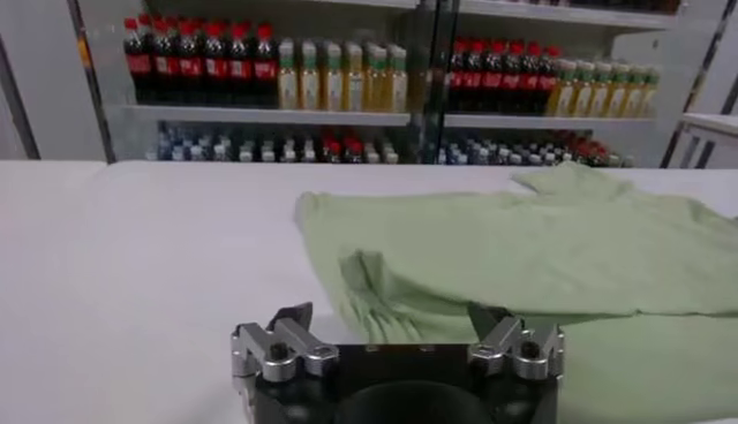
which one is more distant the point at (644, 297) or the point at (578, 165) point at (578, 165)
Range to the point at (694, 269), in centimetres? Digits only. 40.8
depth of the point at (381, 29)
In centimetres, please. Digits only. 145.4
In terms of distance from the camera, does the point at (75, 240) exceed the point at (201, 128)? No
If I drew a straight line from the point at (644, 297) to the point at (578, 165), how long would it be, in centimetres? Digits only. 36.1
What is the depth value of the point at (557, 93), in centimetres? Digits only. 138.0
